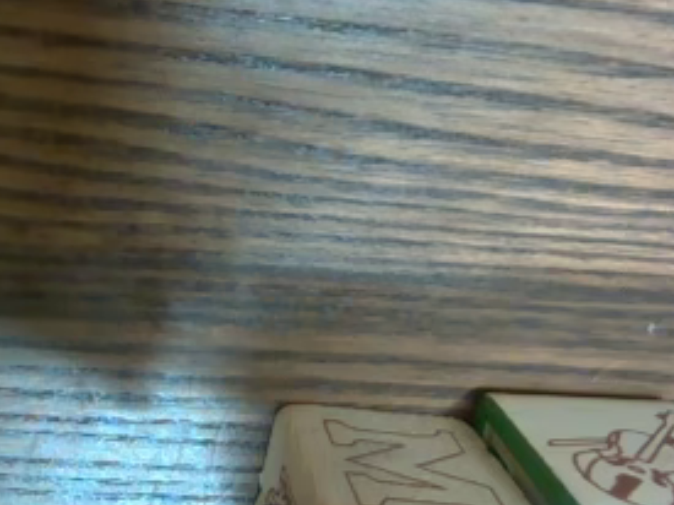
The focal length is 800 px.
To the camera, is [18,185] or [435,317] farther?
[435,317]

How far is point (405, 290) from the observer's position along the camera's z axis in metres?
0.113

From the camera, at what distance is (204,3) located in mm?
93

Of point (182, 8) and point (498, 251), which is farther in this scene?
point (498, 251)

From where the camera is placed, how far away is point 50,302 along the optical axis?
100mm

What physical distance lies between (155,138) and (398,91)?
0.101 feet

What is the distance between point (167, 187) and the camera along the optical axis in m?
0.099

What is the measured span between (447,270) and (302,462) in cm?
3.3

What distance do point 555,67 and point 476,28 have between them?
0.47 inches

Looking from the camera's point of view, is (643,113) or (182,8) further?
(643,113)

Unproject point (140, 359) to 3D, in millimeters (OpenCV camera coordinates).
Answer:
(-27, 15, 106)

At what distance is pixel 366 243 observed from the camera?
0.109 m

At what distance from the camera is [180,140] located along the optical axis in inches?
3.84

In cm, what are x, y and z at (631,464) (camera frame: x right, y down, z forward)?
(3.6, 2.7, 10.7)

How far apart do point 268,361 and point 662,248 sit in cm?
5.8

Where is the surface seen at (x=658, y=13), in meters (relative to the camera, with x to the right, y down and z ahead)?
(0.039, -0.030, 0.109)

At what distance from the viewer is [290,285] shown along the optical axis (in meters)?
0.108

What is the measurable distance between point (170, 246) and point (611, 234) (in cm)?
6.1

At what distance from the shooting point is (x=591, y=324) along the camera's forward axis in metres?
0.123

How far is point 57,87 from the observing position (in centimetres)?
9.1
